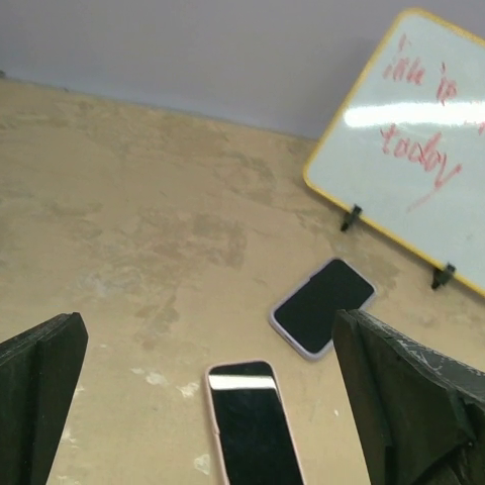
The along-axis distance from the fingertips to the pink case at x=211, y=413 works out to 8.0 centimeters.
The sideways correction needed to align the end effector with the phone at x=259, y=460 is 3.0 centimeters right.
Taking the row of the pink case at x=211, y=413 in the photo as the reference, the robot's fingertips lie above it.
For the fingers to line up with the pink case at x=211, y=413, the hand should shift 1.4 centimeters left.
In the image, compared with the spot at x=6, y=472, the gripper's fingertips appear higher.
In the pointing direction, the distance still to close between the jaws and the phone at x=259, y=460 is 4.1 centimeters.
